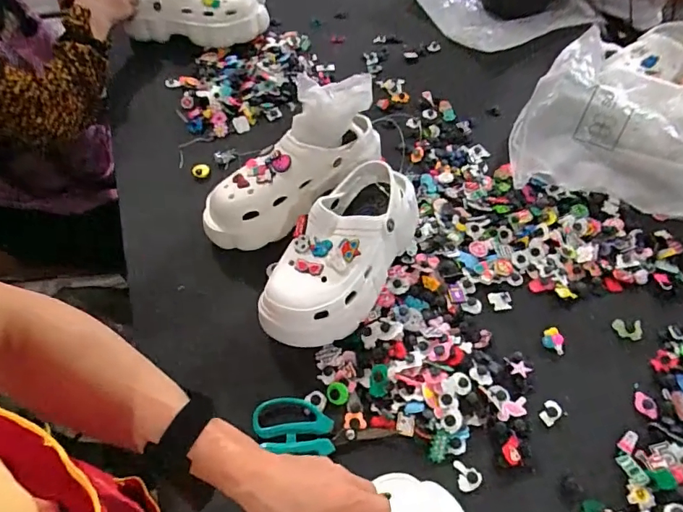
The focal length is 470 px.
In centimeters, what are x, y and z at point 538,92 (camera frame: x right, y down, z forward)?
(27.4, -22.7, 64.8)

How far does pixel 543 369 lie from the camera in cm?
54.1

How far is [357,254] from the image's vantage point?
512mm

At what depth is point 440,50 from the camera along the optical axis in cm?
89.9

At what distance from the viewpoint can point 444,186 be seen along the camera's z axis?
0.69 m

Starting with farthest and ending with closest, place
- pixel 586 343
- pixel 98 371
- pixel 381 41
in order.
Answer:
pixel 381 41 → pixel 586 343 → pixel 98 371

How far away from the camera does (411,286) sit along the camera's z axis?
0.59 m

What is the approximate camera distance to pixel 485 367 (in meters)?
0.53

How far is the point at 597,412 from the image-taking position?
51.4 cm

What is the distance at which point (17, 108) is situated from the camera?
2.419 ft

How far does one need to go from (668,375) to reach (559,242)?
7.92 inches

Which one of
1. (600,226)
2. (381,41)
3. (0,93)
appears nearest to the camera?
(600,226)

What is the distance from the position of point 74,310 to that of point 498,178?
59.2cm

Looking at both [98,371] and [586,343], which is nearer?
[98,371]

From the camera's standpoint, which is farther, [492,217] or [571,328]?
[492,217]

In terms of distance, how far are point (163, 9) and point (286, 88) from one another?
0.29m

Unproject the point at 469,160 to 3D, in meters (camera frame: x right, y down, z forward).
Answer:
(0.199, -0.150, 0.729)

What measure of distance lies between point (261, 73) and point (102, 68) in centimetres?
27.0

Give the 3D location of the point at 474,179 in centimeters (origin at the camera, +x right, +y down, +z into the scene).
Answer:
(20.2, -11.5, 70.6)

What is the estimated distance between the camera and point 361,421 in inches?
19.66

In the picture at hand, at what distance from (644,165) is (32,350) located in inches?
29.83

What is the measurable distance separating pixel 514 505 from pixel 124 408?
37.4cm

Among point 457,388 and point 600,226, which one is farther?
point 600,226
